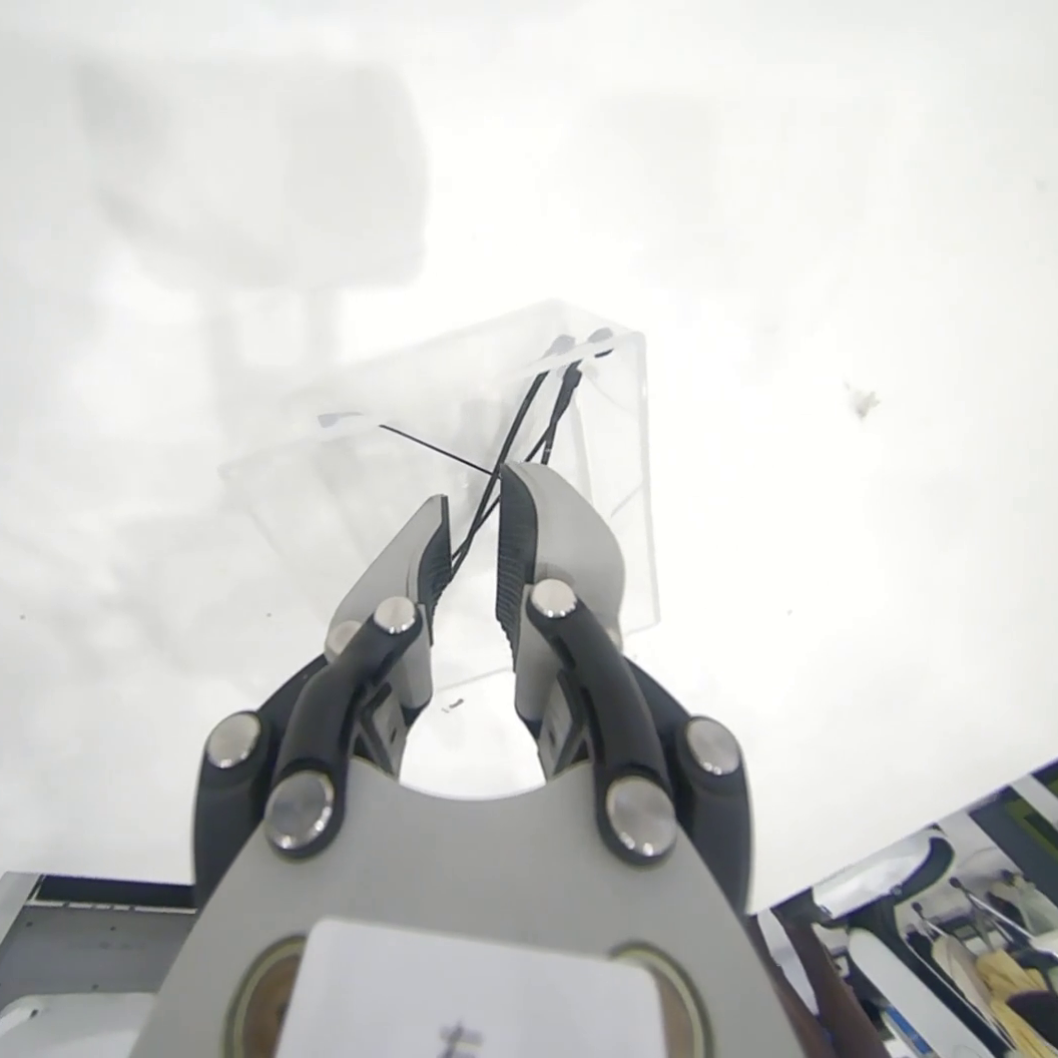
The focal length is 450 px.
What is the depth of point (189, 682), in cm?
17.6
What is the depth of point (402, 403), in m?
0.132
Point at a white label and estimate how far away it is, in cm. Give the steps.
Location: (476, 992)
Edges: (294, 988), (659, 988)
Size in the image = 659 − 294 = 365 px
Physical size ≈ 3.5 cm
Distance from the camera = focal length × physical size / size in the image = 450 × 3.5 / 365 = 4.3 cm
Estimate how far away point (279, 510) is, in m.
0.144
